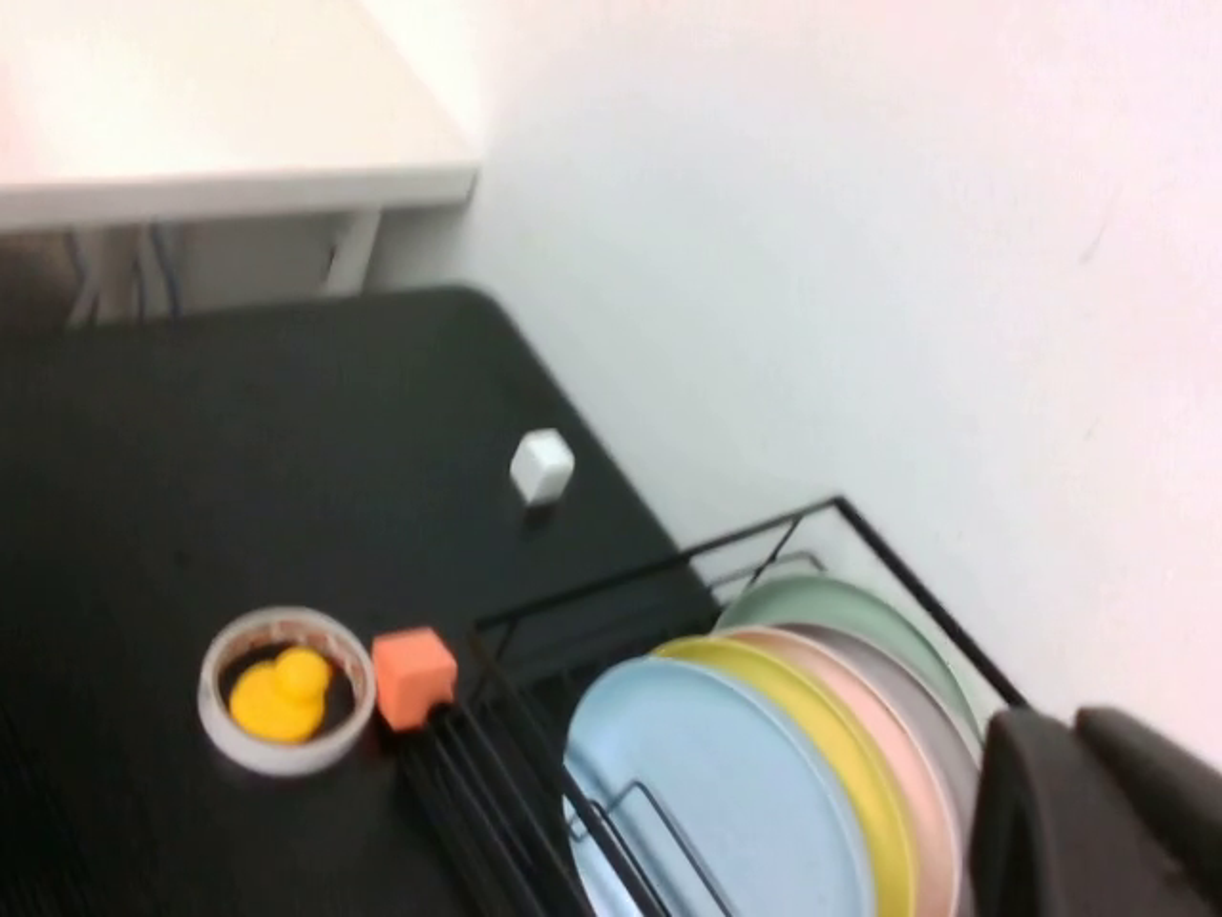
| grip width for the white block | 4.5 cm. |
